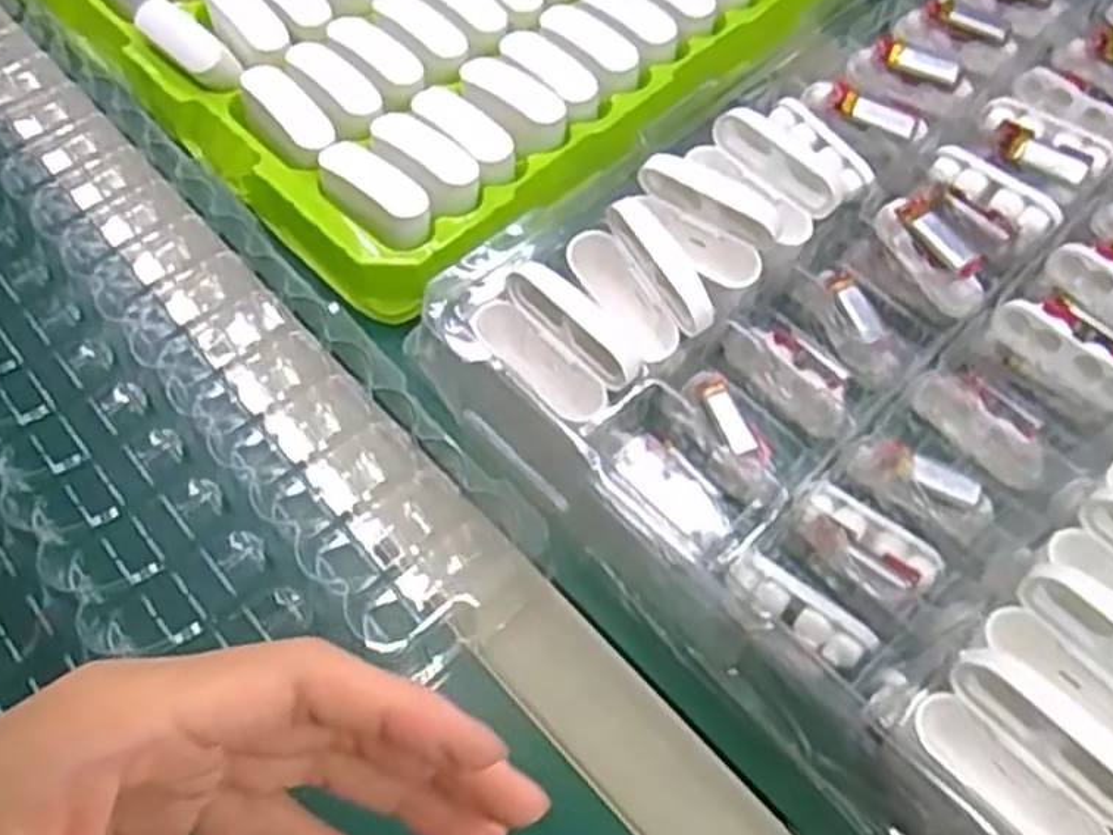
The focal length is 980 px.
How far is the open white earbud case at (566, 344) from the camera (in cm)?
39.6
